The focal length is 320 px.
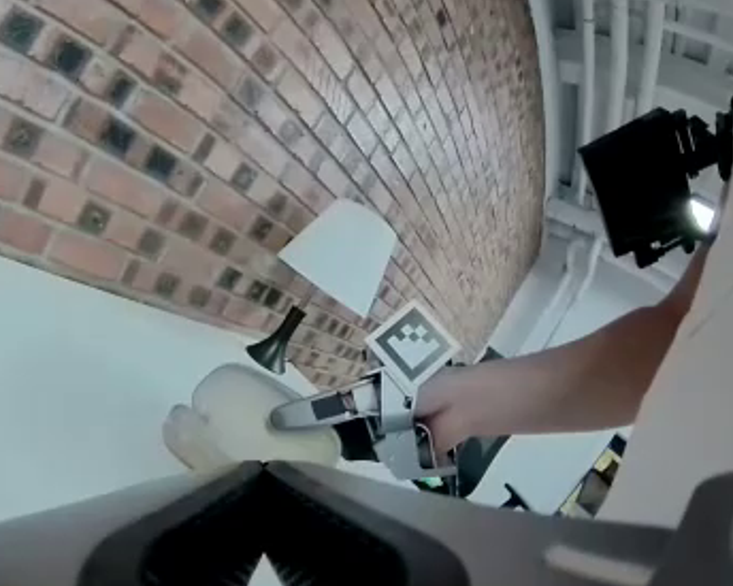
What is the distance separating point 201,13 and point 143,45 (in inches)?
4.07

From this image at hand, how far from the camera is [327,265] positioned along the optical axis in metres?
0.572

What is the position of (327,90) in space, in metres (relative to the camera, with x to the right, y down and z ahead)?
(-0.055, -0.397, 0.578)

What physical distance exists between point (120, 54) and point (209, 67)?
0.138 meters

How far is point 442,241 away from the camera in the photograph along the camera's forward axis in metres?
1.272

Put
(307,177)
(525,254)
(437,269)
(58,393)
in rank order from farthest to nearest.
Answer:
(525,254), (437,269), (307,177), (58,393)

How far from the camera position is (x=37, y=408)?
0.518ft

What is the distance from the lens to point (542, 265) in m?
3.021

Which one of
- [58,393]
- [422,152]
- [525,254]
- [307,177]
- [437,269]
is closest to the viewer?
[58,393]

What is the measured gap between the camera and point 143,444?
0.755ft

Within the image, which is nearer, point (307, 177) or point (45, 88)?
point (45, 88)

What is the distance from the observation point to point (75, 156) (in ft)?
0.958

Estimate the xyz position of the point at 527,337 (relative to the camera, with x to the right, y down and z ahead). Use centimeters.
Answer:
(136.5, 36.3, 278.4)

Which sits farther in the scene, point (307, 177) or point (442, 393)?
point (307, 177)

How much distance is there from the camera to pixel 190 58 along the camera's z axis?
361 mm

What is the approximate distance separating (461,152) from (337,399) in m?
1.043

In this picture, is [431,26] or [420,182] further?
[420,182]

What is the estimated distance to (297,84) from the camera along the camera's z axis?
20.58 inches

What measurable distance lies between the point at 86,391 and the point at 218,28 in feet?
1.745

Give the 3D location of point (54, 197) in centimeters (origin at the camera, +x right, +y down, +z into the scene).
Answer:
(-40.8, -13.9, 28.8)

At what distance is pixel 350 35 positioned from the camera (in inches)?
22.06

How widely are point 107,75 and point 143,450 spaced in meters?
0.469

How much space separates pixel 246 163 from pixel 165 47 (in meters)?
0.232
